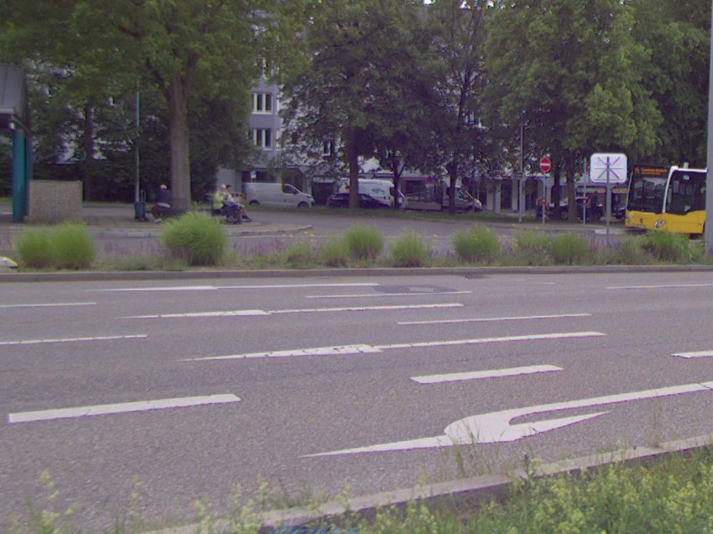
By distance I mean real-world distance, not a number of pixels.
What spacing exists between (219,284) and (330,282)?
181 cm

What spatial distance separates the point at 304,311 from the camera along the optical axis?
10.3 m

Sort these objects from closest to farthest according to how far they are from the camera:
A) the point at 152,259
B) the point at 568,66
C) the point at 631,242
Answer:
1. the point at 152,259
2. the point at 631,242
3. the point at 568,66

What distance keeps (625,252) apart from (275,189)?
38649 mm

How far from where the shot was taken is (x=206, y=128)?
48.2 metres

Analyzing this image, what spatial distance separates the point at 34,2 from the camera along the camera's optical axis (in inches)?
974

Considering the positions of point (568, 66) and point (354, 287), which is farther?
point (568, 66)

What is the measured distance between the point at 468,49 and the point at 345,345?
1502 inches

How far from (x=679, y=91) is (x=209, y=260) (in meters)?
29.4

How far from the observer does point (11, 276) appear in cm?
1340

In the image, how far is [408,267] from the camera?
1661 centimetres

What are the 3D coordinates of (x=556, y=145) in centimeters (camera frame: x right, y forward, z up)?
(971, 3835, 564)

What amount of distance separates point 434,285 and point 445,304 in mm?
2373

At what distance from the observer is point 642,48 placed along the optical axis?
1330 inches

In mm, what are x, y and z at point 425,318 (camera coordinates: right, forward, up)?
(835, 9738, -597)

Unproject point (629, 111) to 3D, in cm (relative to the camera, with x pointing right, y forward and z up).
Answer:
(1244, 3552, 675)

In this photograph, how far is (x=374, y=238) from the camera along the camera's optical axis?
17.9m

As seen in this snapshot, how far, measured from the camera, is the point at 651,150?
124ft

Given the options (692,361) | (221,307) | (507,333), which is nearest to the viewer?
(692,361)

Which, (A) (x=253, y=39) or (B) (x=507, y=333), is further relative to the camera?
(A) (x=253, y=39)

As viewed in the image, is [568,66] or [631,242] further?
[568,66]

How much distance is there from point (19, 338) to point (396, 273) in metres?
8.25

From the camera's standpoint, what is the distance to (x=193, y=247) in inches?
637
